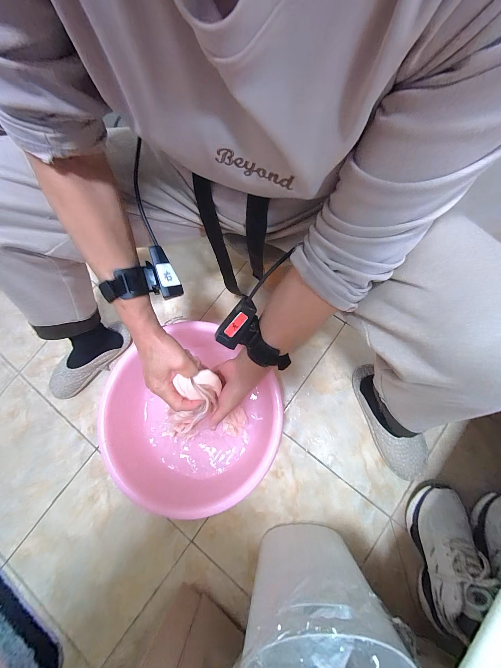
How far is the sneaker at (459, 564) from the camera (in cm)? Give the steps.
Edge pixels: (452, 489), (452, 637)
Real size parallel to the image plane ≈ 25.8 cm
Size in pixels = 637 − 489 = 148 px
Focal length ≈ 250 px
Distance = focal length × real size / size in pixels = 250 × 25.8 / 148 = 43.6 cm
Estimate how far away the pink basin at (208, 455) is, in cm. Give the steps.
Edge pixels: (191, 321), (191, 519)
Real size parallel to the image plane ≈ 41.1 cm
Size in pixels = 519 − 321 = 198 px
Distance = focal length × real size / size in pixels = 250 × 41.1 / 198 = 51.9 cm
